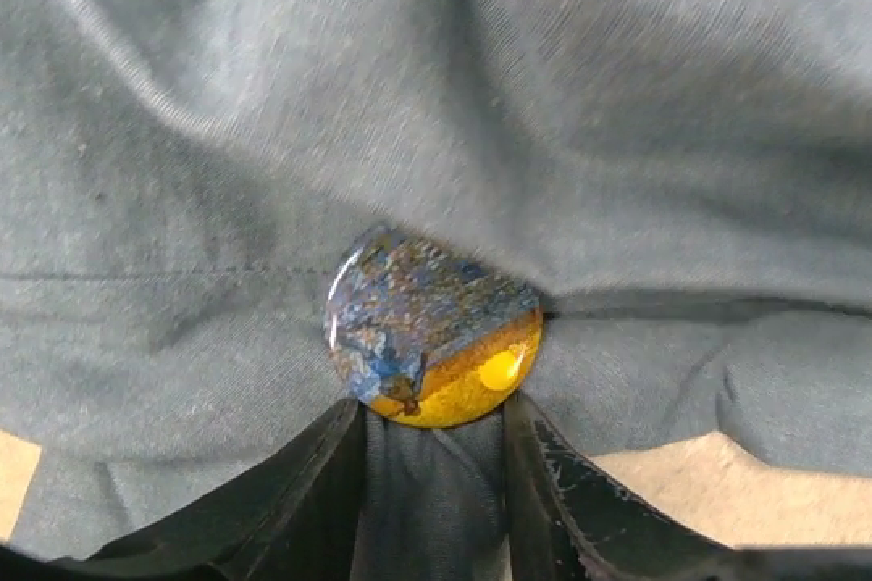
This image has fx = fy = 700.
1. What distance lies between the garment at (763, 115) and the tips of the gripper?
I estimate 0.091 m.
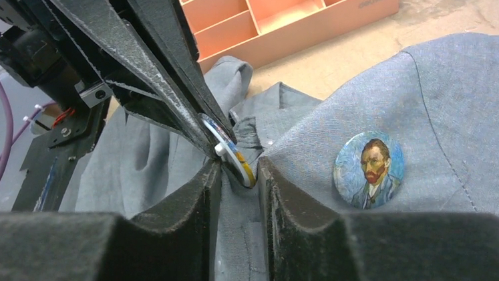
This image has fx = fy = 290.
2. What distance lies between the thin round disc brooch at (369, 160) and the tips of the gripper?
I estimate 0.094 m.
